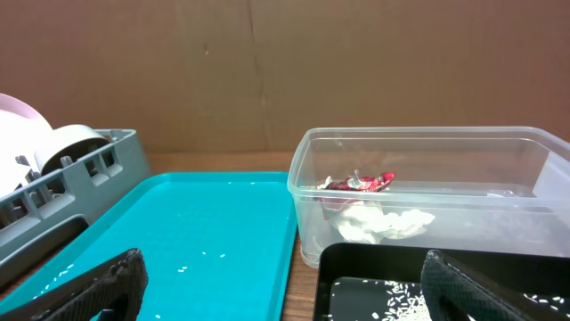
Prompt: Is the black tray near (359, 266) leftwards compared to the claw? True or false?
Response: False.

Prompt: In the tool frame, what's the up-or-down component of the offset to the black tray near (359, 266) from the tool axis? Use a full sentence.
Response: Seen from the wrist camera, the black tray near (359, 266) sits off the gripper axis vertically, at 0.162 m down.

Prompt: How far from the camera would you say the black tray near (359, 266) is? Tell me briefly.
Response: The depth of the black tray near (359, 266) is 0.311 m.

